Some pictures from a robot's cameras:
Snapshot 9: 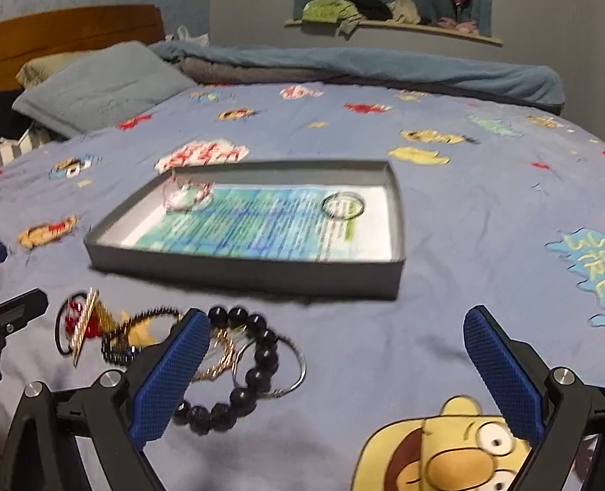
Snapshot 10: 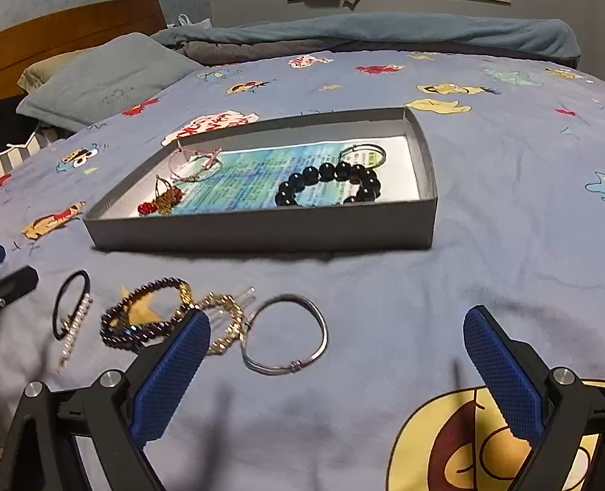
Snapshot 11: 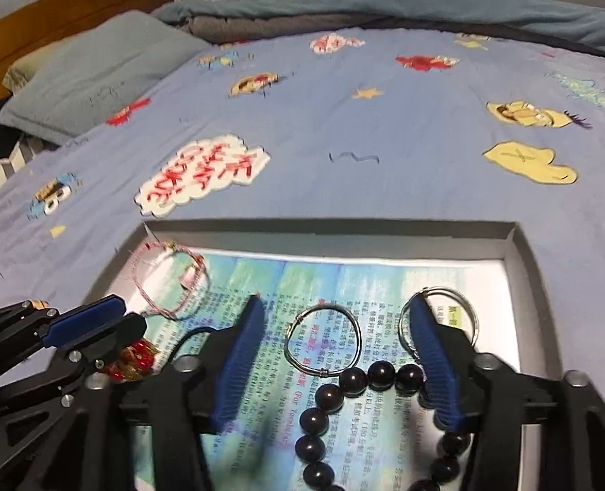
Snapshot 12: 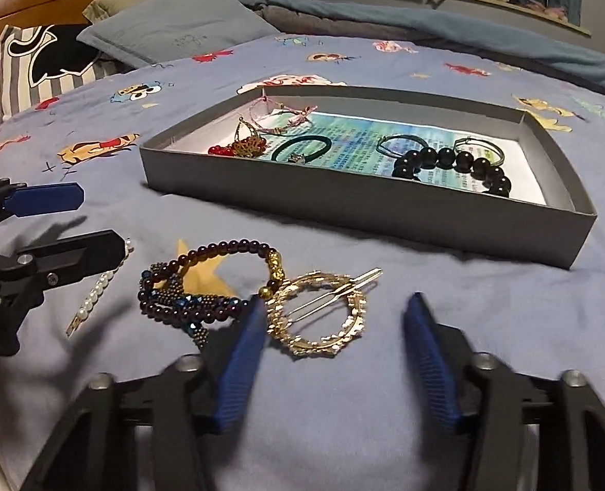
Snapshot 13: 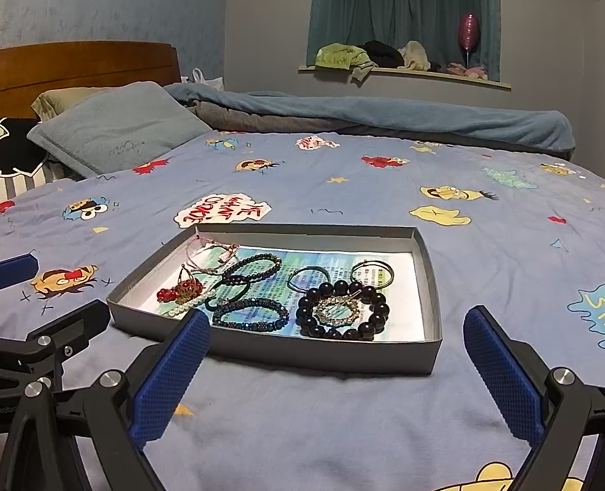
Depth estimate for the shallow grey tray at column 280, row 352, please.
22.2 cm
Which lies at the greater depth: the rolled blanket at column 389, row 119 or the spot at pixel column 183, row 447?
The rolled blanket at column 389, row 119
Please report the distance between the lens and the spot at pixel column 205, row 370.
22.6 cm
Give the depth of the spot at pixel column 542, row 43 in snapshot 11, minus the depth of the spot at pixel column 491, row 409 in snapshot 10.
49.1 cm
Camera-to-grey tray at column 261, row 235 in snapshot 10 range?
19.9 cm
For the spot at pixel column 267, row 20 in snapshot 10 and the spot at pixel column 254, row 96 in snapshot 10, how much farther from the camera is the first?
134.4 cm
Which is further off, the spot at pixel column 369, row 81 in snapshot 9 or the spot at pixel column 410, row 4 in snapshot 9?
The spot at pixel column 410, row 4 in snapshot 9
